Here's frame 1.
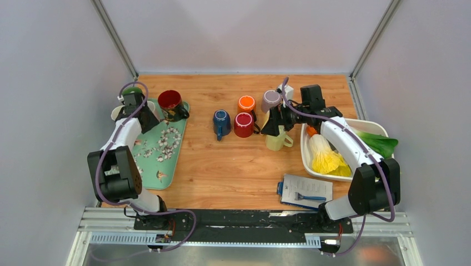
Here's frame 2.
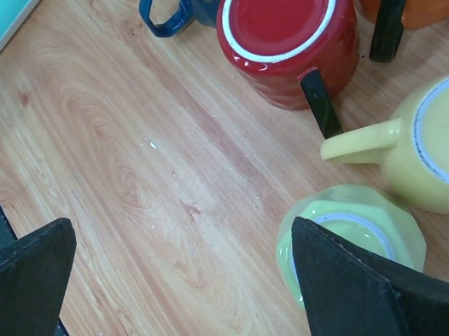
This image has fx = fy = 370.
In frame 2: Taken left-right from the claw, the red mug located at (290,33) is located 6.9 cm right.
